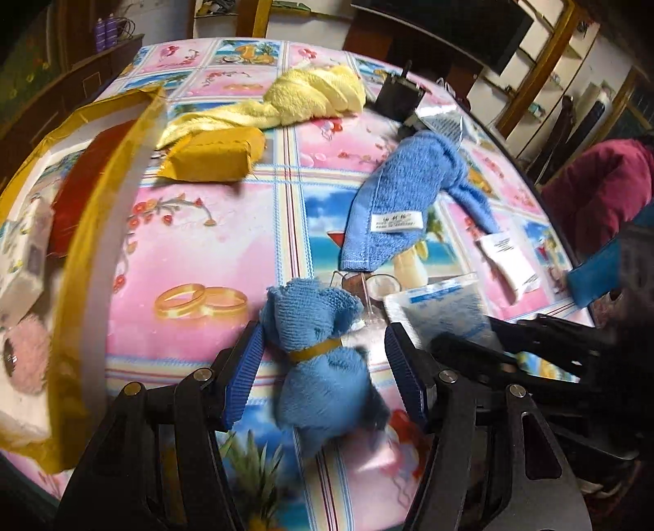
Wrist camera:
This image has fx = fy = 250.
what depth is the surface at column 318, row 186 at
(in inches)
7.4

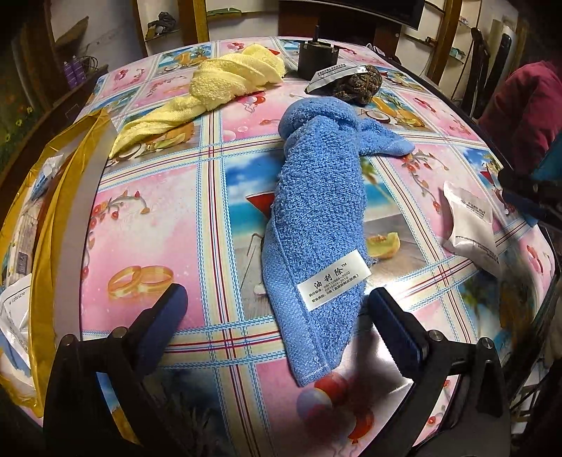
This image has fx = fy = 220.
what depth is the blue towel near column 316, row 210 at
(in inches)
4.2

